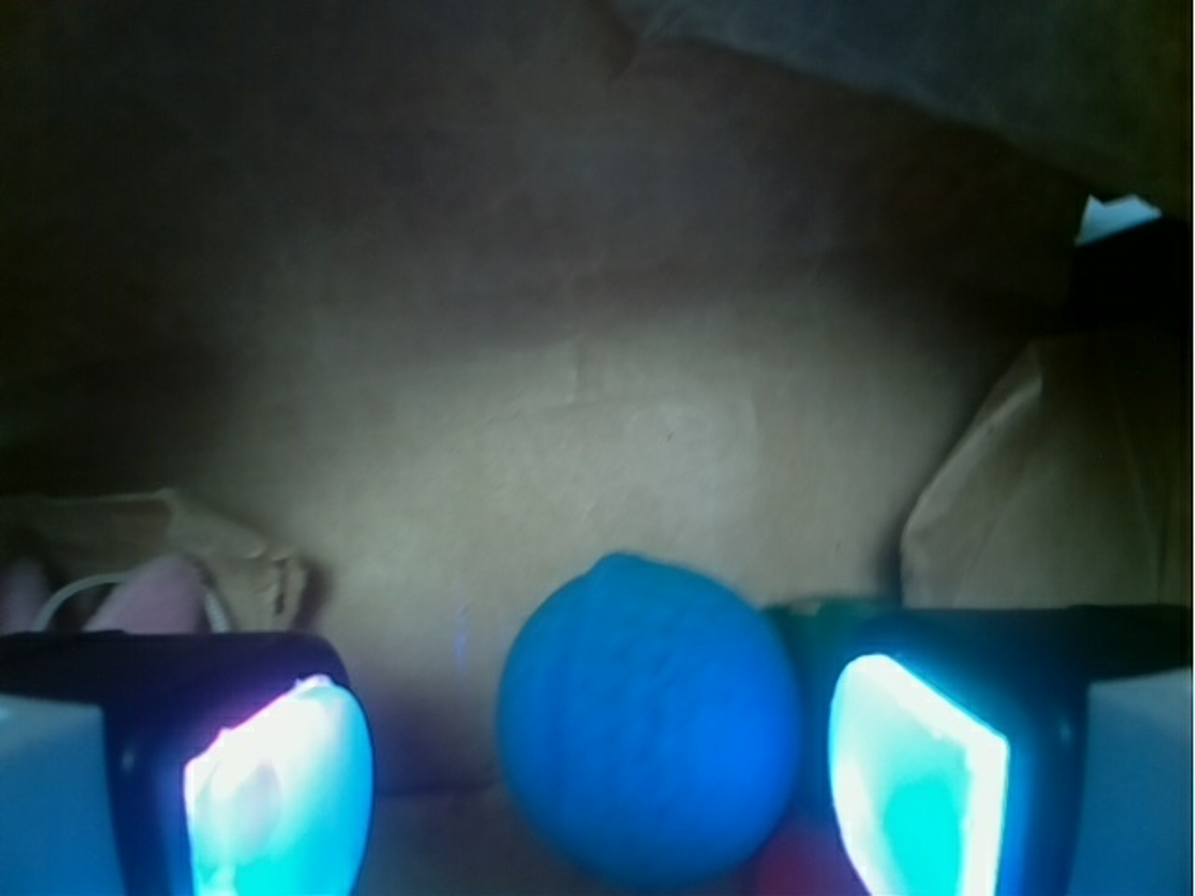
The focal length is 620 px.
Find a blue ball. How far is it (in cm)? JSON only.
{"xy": [648, 732], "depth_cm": 6.7}
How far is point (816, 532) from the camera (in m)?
0.102
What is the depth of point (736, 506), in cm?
10.3
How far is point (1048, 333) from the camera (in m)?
0.102
